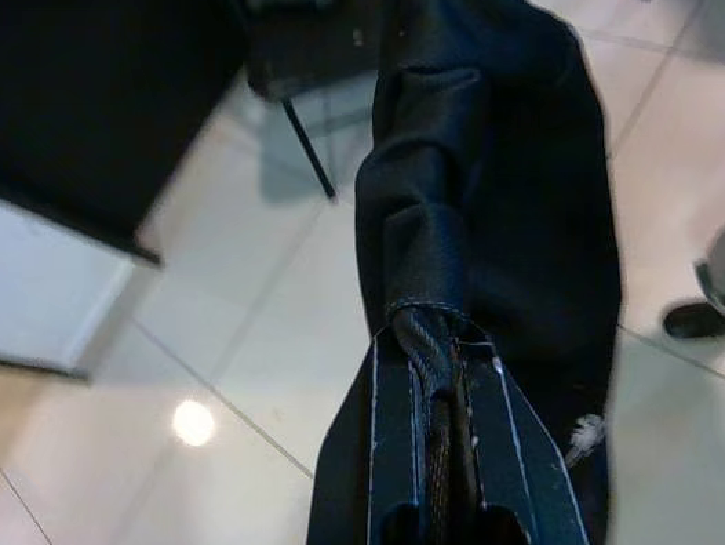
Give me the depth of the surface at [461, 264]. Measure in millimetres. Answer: 100 millimetres
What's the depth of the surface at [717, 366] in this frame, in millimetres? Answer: 870 millimetres
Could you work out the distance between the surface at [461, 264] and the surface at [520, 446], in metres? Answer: 0.037 metres
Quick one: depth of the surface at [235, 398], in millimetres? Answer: 1174 millimetres
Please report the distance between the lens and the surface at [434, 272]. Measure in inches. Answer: 3.8 inches
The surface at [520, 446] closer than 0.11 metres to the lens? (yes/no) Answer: yes
